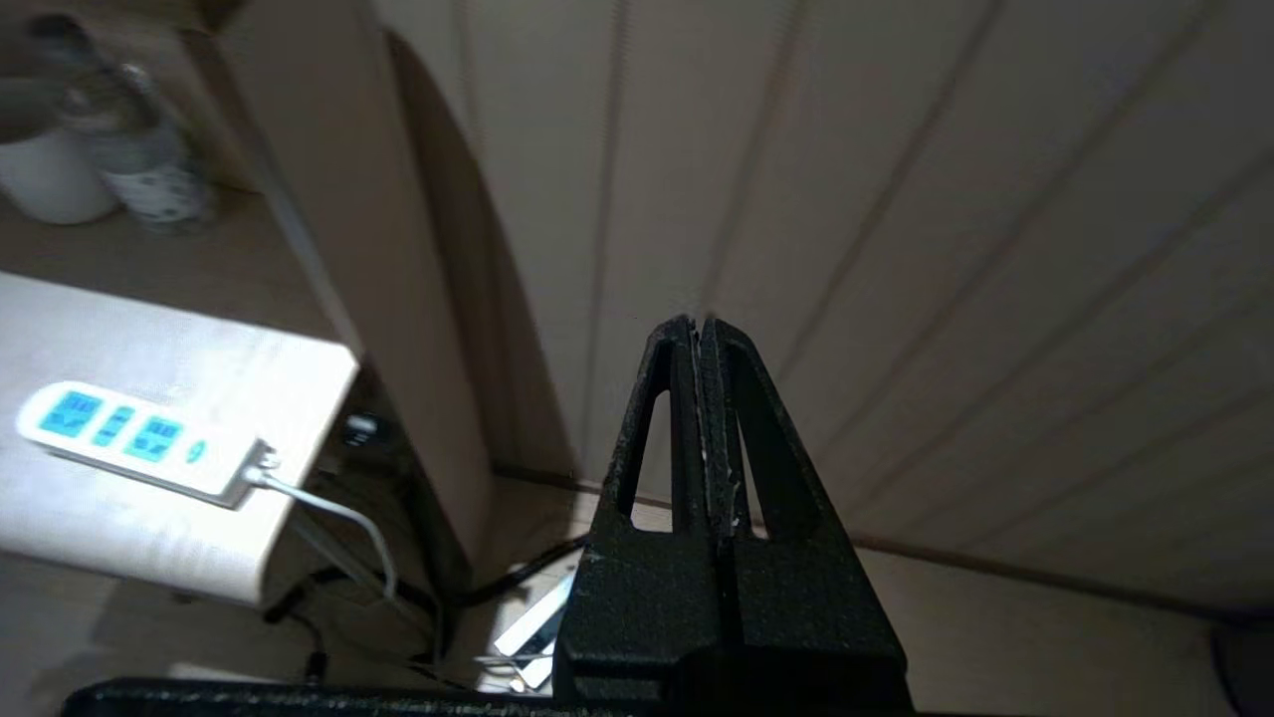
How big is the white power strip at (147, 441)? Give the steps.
Physical size: about 17.9 cm
Edge pixels: (24, 403), (245, 472)
Size in the image = sqrt((245 - 24)^2 + (472 - 403)^2) = 232 px
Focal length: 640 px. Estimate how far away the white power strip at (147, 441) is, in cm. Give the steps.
Distance from the camera = focal length * physical size / size in the image = 640 * 17.9 / 232 = 49.4 cm
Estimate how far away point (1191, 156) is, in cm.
42.5
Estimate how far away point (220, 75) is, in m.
0.303
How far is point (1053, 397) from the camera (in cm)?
67.3
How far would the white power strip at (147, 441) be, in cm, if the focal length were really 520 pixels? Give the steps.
Distance from the camera = focal length * physical size / size in the image = 520 * 17.9 / 232 = 40.1 cm
